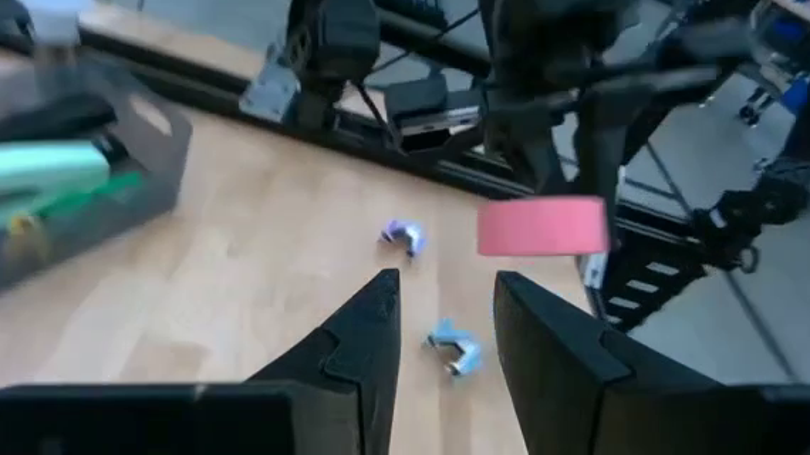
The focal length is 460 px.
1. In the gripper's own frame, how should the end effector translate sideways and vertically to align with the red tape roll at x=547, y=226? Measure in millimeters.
The alignment correction needed for the red tape roll at x=547, y=226 in the gripper frame is 55 millimeters to the right and 24 millimeters down.
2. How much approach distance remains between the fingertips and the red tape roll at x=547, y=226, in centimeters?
The along-axis distance from the fingertips to the red tape roll at x=547, y=226 works out to 9.3 centimeters.
